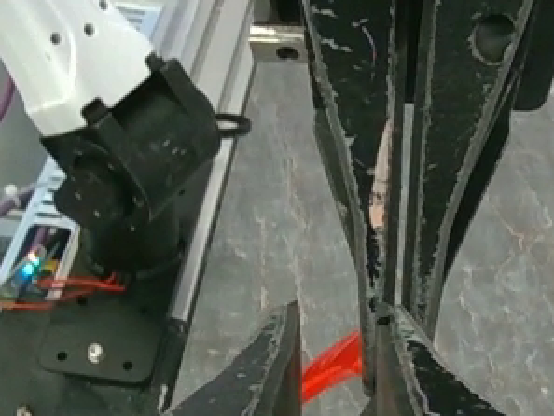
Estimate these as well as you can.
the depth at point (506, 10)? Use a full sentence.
The photo places point (506, 10) at a depth of 143 mm.
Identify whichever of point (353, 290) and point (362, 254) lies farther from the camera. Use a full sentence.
Of point (353, 290) and point (362, 254), the one with the larger depth is point (353, 290).
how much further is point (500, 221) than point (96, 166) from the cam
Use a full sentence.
Seen from the camera, point (500, 221) lies further off than point (96, 166) by about 153 mm.
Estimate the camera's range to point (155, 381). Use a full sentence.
The estimated depth of point (155, 381) from the camera is 496 mm.
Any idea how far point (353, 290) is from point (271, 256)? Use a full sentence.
Taking depth into account, point (353, 290) and point (271, 256) are 61 mm apart.
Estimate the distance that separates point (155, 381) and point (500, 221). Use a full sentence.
Measured point to point, point (155, 381) and point (500, 221) are 273 mm apart.
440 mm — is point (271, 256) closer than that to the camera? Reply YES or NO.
NO.
